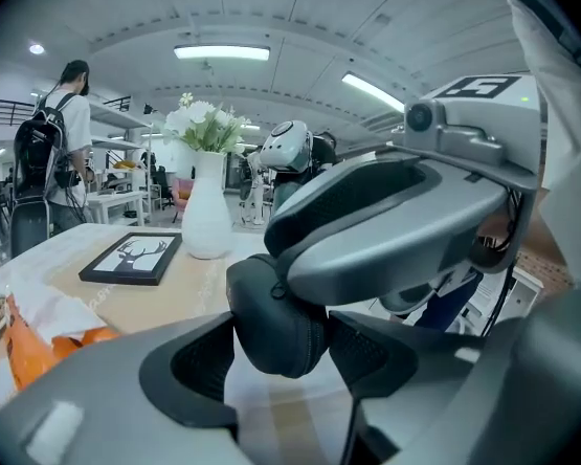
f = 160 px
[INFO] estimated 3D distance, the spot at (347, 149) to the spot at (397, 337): 525.7 cm
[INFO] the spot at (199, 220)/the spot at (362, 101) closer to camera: the spot at (199, 220)
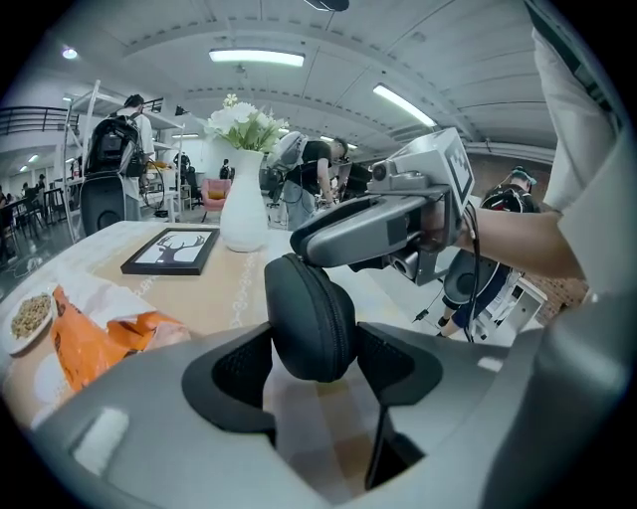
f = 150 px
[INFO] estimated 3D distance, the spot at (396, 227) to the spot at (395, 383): 10.2 cm
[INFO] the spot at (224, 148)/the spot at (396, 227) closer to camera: the spot at (396, 227)
